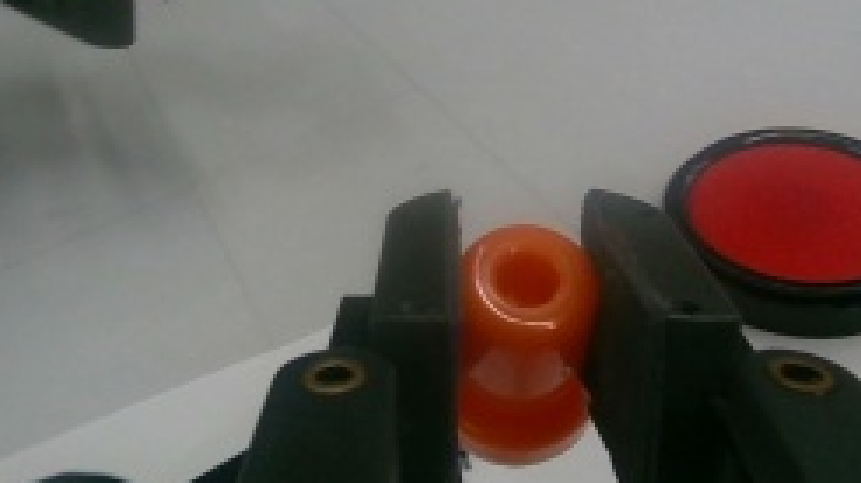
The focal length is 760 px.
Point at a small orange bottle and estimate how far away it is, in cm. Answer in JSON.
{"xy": [526, 334], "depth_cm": 9.0}
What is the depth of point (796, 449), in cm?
6.0
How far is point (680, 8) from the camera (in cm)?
31.0
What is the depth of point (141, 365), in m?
0.21
